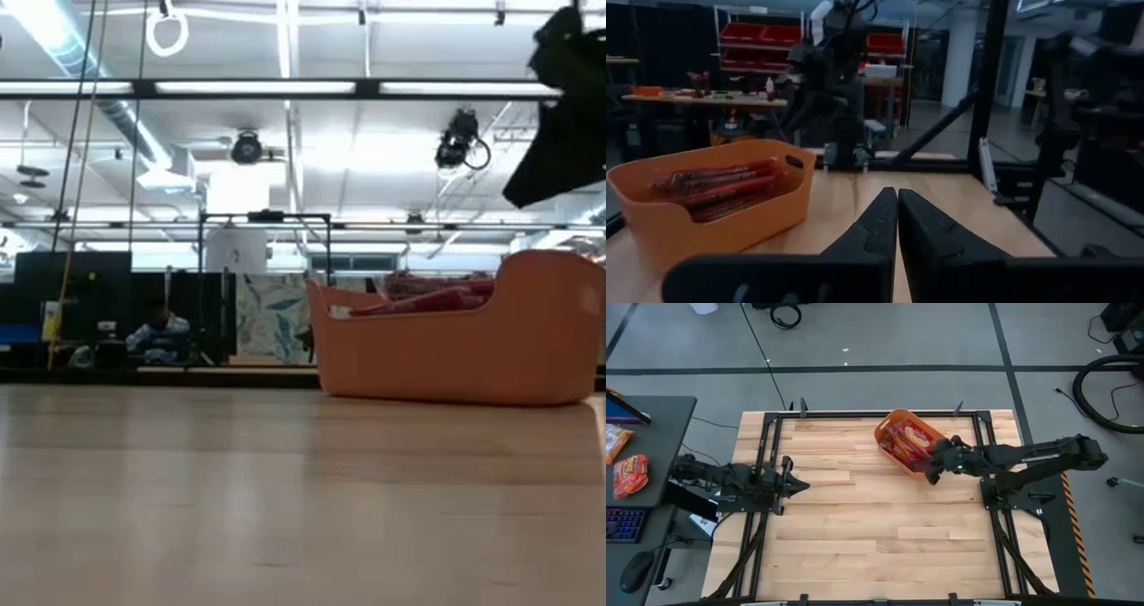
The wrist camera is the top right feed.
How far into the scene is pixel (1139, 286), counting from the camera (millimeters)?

36 millimeters.

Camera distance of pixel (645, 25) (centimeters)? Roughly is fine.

341 centimeters.

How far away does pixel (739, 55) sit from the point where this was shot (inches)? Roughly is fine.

151 inches.

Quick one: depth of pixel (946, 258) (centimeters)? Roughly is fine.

6 centimeters.

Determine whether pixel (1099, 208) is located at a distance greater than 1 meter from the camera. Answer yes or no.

Yes.

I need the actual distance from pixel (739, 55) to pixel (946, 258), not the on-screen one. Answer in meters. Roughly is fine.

4.42 meters.

